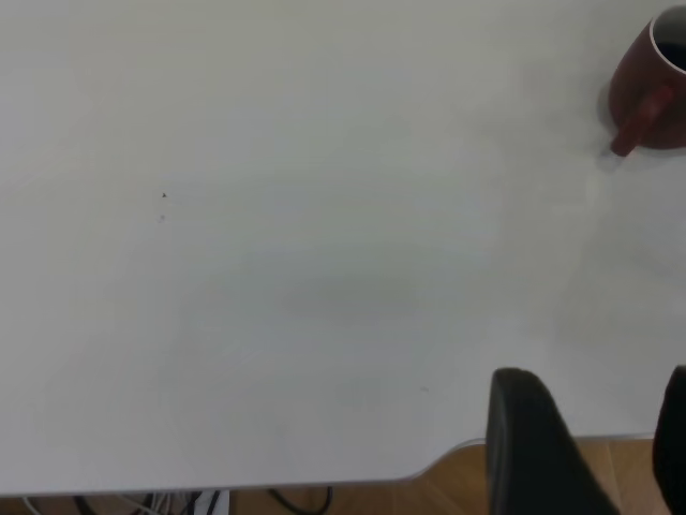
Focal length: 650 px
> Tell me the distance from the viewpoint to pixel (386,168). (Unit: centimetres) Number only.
56.2
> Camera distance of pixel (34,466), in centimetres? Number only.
46.0
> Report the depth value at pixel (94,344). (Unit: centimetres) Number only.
49.6
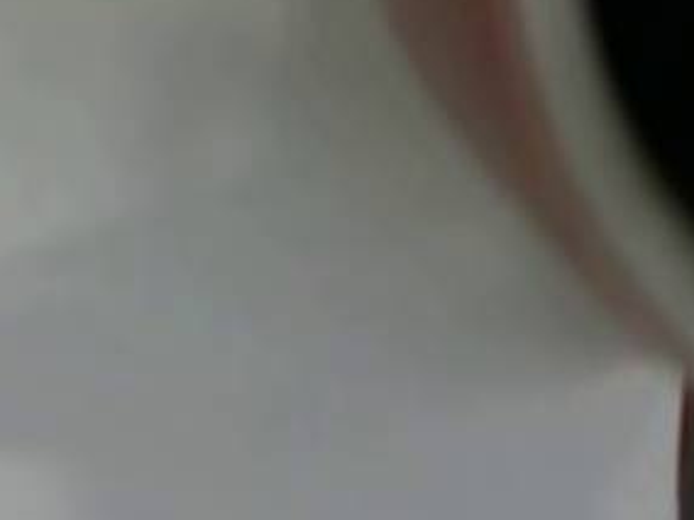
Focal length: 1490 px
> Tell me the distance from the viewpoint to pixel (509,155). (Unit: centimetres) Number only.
18.1
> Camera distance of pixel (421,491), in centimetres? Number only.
19.5
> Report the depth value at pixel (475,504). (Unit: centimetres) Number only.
19.6
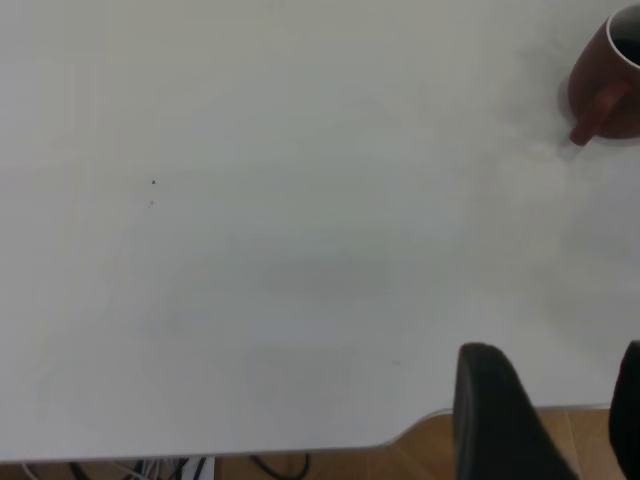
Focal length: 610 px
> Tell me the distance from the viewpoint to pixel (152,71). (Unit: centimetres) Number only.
60.3
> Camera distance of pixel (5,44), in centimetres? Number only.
61.7
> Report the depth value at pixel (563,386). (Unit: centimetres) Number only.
47.4
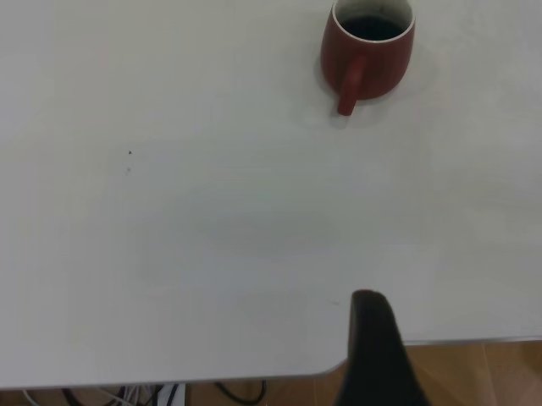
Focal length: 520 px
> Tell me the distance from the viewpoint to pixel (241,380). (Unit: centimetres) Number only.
45.7
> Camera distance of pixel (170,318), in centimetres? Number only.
47.7
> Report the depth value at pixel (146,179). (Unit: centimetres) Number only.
53.7
